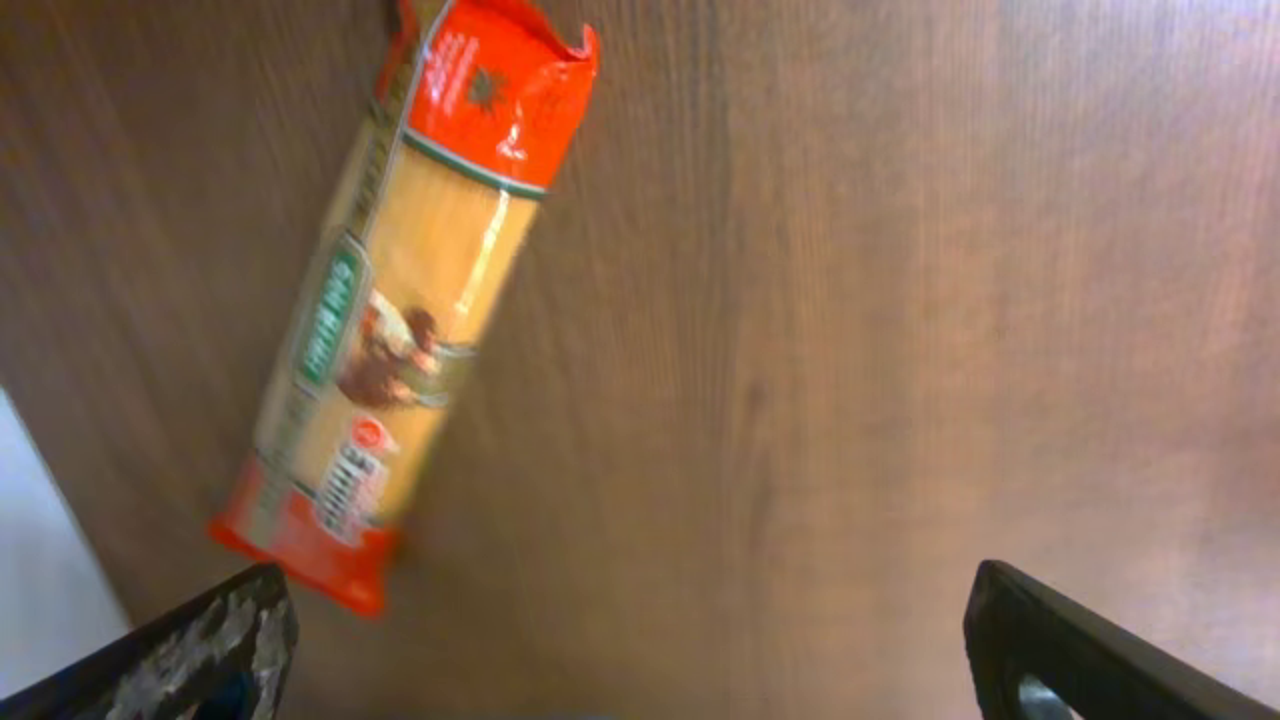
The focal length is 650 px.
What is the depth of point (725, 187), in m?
0.269
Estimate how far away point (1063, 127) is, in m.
0.243
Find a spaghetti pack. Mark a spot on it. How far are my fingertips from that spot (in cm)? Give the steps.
Where the fingertips would meet: at (632, 596), depth: about 9.5 cm
Spaghetti pack: at (477, 111), depth: about 24.0 cm
Forward = object depth - fingertip depth = 24.0 - 9.5 = 14.5 cm
Right of the fingertips: about -5.8 cm
Down from the fingertips: about -12.6 cm
Total distance = sqrt(forward^2 + right^2 + down^2) = sqrt(14.5^2 + (-5.8)^2 + (-12.6)^2) = 20.1 cm
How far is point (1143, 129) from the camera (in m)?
0.240
